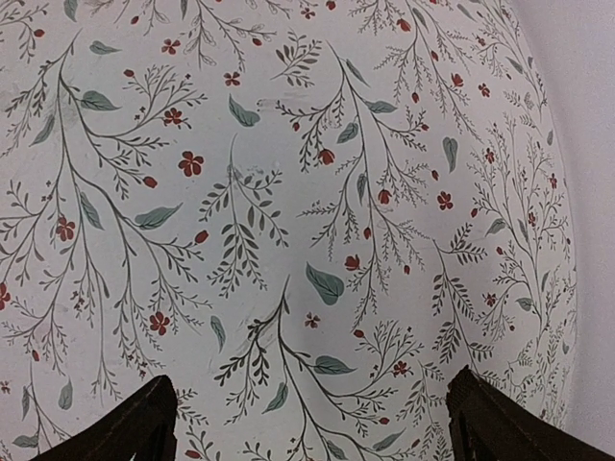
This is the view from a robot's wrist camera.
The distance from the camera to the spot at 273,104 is 220 millimetres.
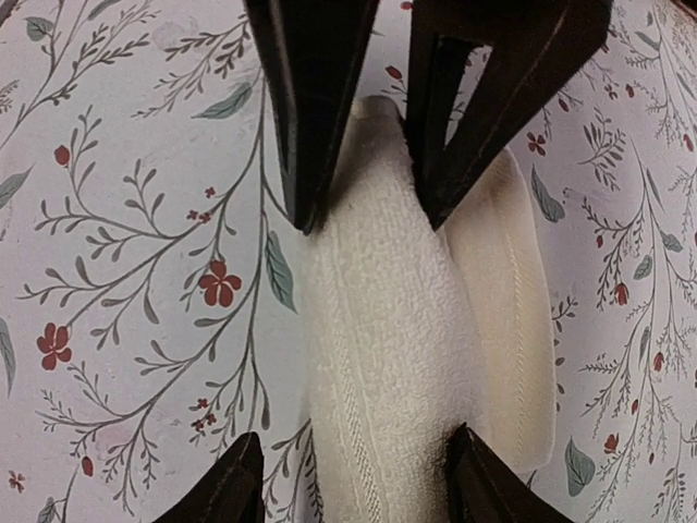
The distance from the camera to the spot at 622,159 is 169 millimetres.
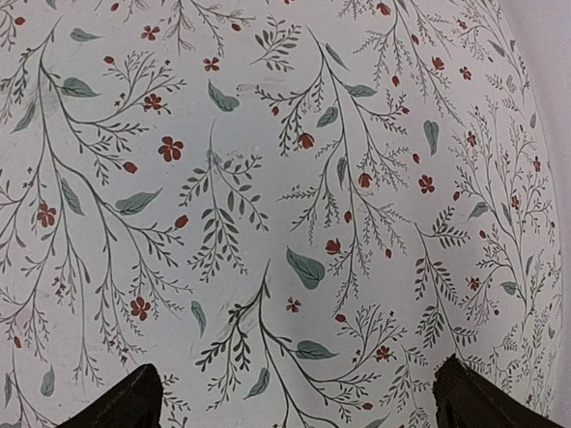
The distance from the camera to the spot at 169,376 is 193 millimetres.
